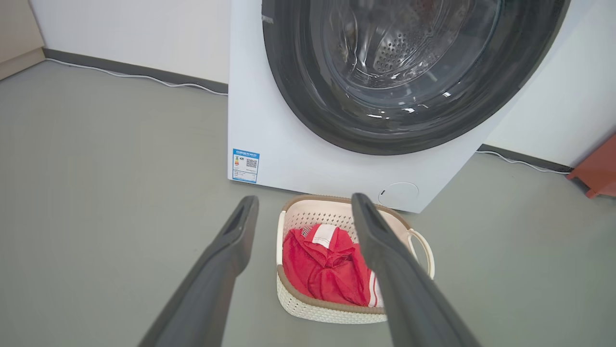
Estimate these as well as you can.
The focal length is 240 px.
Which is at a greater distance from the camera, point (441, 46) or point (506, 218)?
point (506, 218)
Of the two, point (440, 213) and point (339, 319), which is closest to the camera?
point (339, 319)
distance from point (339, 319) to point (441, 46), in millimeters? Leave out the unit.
542
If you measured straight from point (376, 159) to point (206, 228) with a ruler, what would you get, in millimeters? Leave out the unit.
447
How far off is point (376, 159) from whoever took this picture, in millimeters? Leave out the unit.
595
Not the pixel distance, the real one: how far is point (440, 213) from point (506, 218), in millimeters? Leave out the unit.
279
